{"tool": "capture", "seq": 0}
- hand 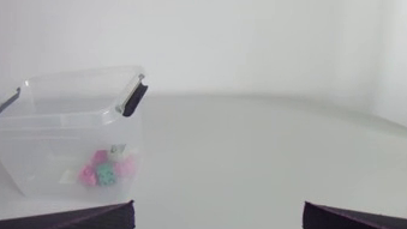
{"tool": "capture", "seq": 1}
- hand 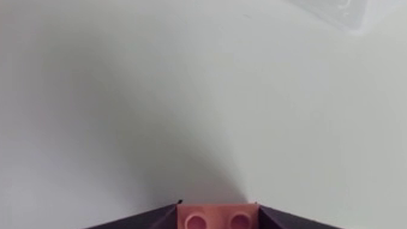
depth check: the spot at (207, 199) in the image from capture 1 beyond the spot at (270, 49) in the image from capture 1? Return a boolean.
False

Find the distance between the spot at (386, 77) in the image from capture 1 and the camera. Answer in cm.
13.8 centimeters

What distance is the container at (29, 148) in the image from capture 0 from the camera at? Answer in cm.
35.6 centimeters

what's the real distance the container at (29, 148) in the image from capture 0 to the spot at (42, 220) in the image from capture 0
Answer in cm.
36.4 centimeters

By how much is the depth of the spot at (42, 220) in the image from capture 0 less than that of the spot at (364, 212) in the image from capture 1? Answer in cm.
4.7 centimeters

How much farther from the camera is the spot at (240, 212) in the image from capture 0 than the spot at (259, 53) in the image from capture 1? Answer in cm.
24.8 centimeters

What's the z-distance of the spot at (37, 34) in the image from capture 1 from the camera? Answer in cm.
15.1 centimeters

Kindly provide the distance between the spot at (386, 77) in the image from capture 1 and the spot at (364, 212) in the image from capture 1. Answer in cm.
8.2 centimeters

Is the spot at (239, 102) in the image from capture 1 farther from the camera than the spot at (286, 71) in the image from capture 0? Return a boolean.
False

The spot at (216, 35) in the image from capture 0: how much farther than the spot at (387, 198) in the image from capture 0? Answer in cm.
32.1 centimeters

